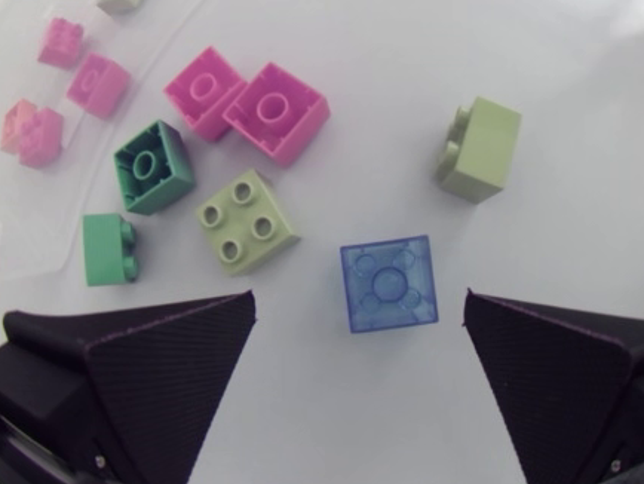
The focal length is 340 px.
A gripper closing on the blue brick located at (388, 267) needs an opening of about 3.0 cm.
